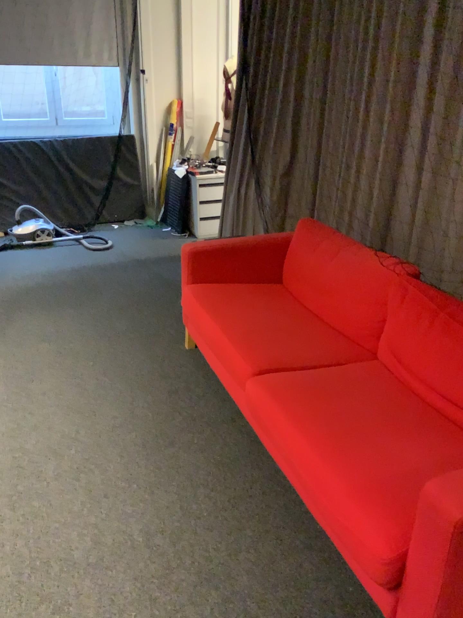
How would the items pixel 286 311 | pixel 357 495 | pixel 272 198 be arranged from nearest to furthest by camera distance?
1. pixel 357 495
2. pixel 286 311
3. pixel 272 198

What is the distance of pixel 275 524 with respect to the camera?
1825 millimetres

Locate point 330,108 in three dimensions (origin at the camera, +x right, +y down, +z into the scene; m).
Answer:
(0.61, -1.18, 3.11)

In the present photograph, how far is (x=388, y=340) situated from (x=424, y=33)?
1.43 metres

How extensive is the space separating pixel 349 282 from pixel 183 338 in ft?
3.75

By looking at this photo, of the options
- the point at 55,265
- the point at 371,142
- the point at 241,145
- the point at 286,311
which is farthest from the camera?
the point at 55,265

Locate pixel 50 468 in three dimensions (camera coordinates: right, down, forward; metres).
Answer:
(-0.73, 0.67, 2.06)

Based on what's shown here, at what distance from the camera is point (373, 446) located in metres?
1.59

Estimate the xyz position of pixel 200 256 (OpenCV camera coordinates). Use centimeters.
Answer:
(-16, -25, 274)

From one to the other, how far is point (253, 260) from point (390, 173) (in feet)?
2.86

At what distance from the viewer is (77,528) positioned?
179cm

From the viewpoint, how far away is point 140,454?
2.16 meters

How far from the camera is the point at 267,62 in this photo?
3566 mm

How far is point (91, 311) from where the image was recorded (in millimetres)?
3449

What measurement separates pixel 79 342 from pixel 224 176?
1.92 meters

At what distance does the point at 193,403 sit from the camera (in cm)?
250

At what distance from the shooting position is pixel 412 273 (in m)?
2.20

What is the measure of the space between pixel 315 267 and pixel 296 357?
0.67 metres

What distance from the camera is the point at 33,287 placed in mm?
3848

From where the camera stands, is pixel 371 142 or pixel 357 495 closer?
pixel 357 495

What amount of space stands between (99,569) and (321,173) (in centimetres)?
258

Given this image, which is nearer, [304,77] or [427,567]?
[427,567]

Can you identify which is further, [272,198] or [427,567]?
[272,198]
